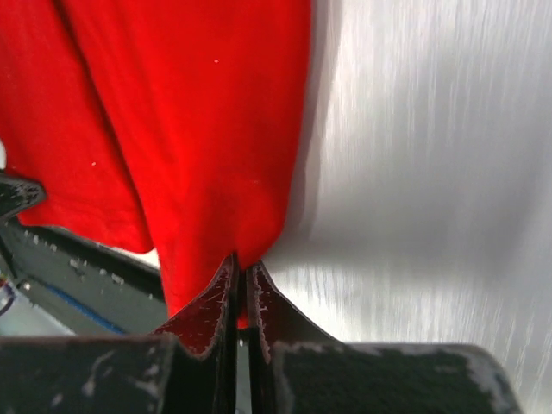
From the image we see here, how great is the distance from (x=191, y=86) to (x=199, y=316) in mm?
76

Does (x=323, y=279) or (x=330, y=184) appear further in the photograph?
(x=323, y=279)

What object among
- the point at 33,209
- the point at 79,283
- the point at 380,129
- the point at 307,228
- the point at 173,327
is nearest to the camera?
the point at 173,327

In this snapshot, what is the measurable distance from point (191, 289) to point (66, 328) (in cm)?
30.8

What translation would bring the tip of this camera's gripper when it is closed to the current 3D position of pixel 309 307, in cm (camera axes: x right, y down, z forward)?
(2.6, 1.8, 0.1)

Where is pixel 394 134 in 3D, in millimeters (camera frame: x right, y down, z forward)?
(30, -18, 97)

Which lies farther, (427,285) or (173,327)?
(427,285)

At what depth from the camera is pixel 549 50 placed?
73 millimetres

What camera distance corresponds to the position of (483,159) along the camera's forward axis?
0.289 feet

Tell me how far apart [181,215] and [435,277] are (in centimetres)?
9.4

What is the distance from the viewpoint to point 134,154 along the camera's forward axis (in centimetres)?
16.1

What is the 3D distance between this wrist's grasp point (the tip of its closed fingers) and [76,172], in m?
0.12

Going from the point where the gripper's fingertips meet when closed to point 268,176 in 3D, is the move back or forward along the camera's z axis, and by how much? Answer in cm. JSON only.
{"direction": "back", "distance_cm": 2.9}

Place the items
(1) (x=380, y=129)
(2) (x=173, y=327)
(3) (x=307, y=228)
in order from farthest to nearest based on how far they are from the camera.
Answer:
1. (3) (x=307, y=228)
2. (1) (x=380, y=129)
3. (2) (x=173, y=327)

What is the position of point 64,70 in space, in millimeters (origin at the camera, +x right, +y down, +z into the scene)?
(-95, -62, 162)

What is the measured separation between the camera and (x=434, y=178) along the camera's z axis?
97 millimetres

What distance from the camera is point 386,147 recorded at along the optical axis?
10.0cm

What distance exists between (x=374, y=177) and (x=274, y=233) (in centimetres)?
4.0

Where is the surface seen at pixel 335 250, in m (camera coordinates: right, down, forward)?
(0.020, 0.015, 0.127)

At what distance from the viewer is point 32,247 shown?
0.33m

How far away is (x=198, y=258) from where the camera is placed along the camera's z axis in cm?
14.1

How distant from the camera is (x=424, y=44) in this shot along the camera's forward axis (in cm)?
8.4

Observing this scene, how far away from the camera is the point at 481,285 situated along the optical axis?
10.3 centimetres

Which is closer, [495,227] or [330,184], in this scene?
[495,227]

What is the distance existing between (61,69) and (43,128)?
5.2 cm

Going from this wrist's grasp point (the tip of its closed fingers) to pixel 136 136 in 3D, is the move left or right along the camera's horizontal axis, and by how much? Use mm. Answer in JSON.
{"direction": "left", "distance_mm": 46}
